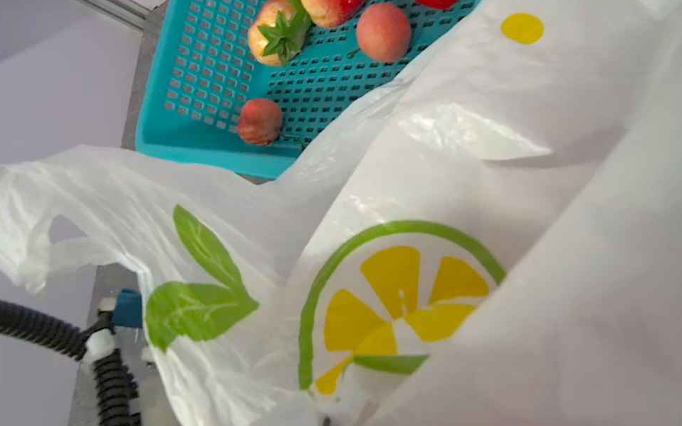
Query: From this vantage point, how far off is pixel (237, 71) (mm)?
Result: about 487 mm
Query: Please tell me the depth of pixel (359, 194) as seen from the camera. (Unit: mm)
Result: about 161 mm
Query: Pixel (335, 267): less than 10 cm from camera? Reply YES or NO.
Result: NO
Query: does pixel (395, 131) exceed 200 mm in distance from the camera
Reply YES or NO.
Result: NO
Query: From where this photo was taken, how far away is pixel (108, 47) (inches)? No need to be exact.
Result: about 30 in
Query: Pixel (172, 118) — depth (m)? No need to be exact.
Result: about 0.45 m
